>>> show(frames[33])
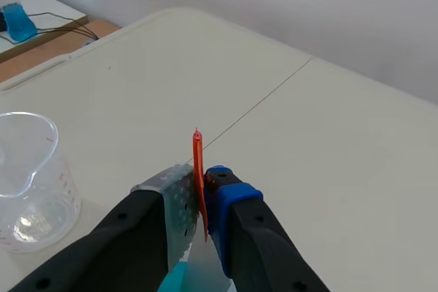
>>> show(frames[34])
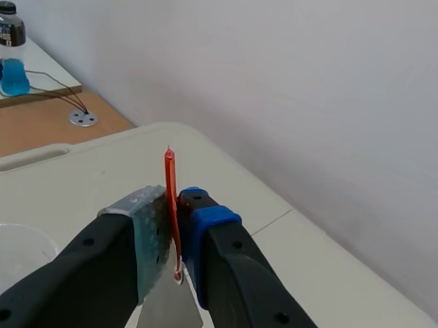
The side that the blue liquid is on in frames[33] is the left.
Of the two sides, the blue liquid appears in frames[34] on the left.
